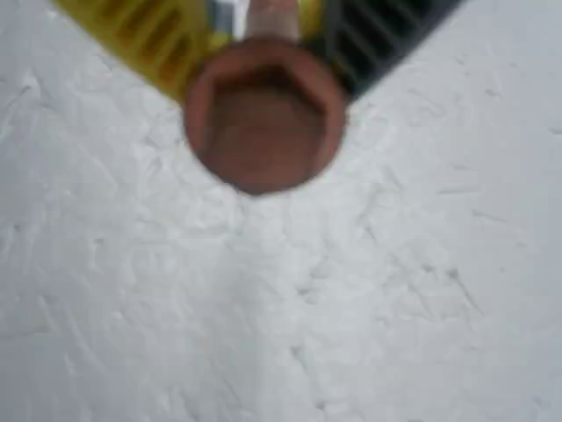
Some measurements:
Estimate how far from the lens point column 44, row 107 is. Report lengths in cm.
20.5 centimeters.
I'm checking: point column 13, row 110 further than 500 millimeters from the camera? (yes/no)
No.
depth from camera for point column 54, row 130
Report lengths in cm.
20.9 centimeters.
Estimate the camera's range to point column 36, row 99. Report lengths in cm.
20.5 centimeters.
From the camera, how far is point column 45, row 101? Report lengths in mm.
204 millimeters.
